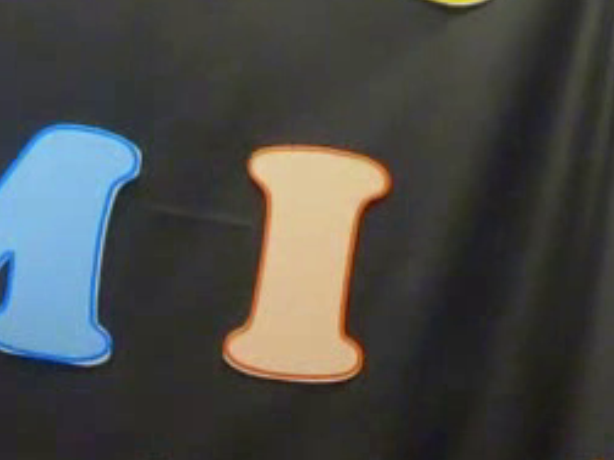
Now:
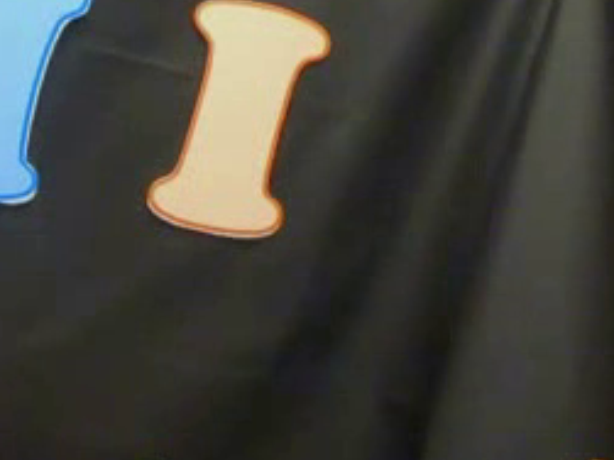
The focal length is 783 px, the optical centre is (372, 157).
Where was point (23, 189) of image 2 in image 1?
[97, 351]
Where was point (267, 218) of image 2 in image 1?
[348, 361]
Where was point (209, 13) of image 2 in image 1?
[262, 162]
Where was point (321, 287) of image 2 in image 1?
[412, 422]
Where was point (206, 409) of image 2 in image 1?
out of view
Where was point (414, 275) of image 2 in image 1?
[513, 399]
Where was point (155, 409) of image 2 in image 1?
out of view
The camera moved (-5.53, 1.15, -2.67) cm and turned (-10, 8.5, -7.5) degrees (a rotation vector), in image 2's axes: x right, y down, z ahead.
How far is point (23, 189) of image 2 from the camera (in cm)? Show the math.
Match in image 1: (97, 351)
Lens distortion: too large to triangulate
Depth ~ 78.5 cm
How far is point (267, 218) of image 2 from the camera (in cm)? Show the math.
Match in image 1: (348, 361)
Lens distortion: too large to triangulate
Depth ~ 91.8 cm
